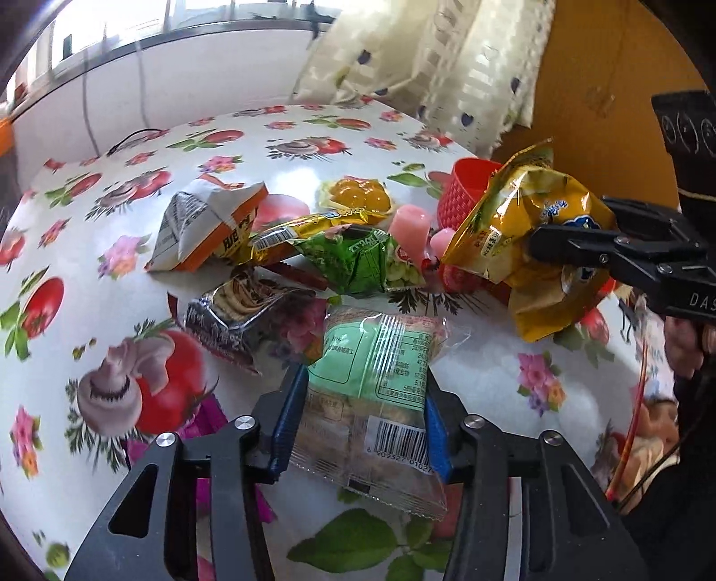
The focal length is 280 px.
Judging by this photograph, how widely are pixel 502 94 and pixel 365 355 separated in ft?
3.290

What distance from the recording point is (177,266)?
0.551 feet

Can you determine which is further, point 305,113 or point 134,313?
point 305,113

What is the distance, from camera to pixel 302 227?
0.175 m

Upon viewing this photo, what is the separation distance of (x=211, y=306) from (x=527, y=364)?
21.1 centimetres

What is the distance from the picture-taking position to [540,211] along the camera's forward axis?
10.6 cm

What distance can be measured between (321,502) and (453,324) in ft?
0.462

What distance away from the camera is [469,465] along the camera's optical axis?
62 mm

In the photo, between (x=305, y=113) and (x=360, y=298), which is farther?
(x=305, y=113)

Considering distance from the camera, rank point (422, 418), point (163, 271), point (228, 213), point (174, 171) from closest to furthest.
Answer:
point (422, 418) < point (228, 213) < point (163, 271) < point (174, 171)

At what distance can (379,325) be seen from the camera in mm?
111

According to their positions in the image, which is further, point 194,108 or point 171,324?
point 194,108

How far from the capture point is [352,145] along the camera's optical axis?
0.362 m

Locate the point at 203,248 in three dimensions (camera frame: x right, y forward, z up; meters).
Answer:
(-0.081, 0.128, 0.027)

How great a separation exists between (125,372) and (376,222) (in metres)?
0.212

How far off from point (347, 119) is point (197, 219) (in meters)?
0.463

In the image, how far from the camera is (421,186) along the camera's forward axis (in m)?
0.308

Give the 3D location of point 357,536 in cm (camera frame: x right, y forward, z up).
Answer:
(0.1, 9.6, -11.4)

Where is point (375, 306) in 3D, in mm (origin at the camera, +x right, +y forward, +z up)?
(13, 183, -4)

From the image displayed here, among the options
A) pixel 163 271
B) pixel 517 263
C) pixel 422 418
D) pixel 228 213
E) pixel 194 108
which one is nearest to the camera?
pixel 422 418

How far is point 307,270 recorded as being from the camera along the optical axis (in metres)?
0.189

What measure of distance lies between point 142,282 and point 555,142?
114.1 cm

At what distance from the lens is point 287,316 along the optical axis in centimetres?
15.7
